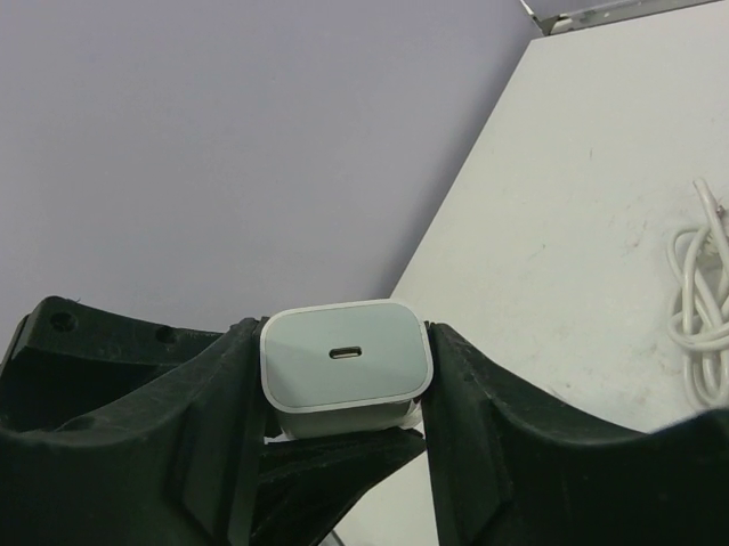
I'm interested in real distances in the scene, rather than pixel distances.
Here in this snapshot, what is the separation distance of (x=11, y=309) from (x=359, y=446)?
479mm

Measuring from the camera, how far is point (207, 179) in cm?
55.0

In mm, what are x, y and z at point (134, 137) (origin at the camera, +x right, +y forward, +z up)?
(-238, 503, 140)

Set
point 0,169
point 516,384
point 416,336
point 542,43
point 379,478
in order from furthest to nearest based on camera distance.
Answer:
1. point 542,43
2. point 0,169
3. point 379,478
4. point 416,336
5. point 516,384

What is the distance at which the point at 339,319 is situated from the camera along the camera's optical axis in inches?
4.97

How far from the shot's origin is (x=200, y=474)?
0.088 m

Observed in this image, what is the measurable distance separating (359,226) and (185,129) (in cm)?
25.0

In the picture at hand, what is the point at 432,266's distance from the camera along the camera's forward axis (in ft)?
2.156

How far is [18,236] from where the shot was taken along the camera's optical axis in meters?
0.470

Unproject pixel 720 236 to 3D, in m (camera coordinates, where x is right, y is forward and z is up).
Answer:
(0.257, 0.359, 0.026)

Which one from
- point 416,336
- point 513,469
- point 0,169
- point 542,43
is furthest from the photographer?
point 542,43

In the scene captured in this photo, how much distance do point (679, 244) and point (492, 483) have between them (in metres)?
0.413

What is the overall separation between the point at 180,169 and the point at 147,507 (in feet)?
1.701

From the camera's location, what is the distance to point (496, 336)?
530mm

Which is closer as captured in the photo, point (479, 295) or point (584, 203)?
point (584, 203)

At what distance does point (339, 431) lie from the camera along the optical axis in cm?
13.5

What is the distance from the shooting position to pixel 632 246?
46.4 cm

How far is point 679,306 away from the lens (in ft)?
1.325

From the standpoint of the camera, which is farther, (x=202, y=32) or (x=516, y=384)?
(x=202, y=32)

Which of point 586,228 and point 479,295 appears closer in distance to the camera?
point 586,228

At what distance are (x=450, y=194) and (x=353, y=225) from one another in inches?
5.83

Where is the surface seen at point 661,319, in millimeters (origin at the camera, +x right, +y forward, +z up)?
(247, 415, -39)

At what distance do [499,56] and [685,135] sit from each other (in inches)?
12.79
